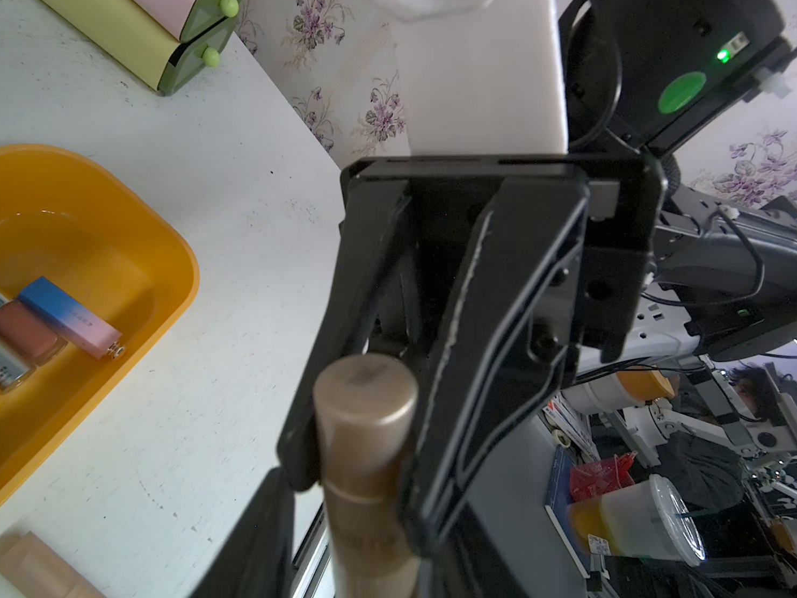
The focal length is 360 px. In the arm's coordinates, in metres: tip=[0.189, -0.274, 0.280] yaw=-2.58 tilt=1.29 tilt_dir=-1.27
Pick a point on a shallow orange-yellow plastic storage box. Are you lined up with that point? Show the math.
Shallow orange-yellow plastic storage box: pixel (189, 290)
Where the gripper would land, going straight down: (106, 568)
Offset right in the image ≈ -0.025 m, after correcting for the viewing angle (in raw pixels, the point is right of the landing spot)
Offset up in the image ≈ 0.176 m
Image right, in the arm's axes = (cos(yaw), sin(yaw)) = (cos(-2.58), sin(-2.58)) = (-0.846, -0.533)
Image up, in the arm's axes = (-sin(yaw), cos(yaw)) = (0.533, -0.846)
Move = offset right * image right + offset up * image up = -0.025 * (-0.846, -0.533) + 0.176 * (0.533, -0.846) = (0.115, -0.136) m
New position = tip + move = (0.189, -0.274) + (0.115, -0.136) = (0.304, -0.410) m
Length of the move = sqrt(0.115^2 + (-0.136)^2) = 0.178 m
Lined up (within 0.02 m)? 0.178 >= 0.02, so no
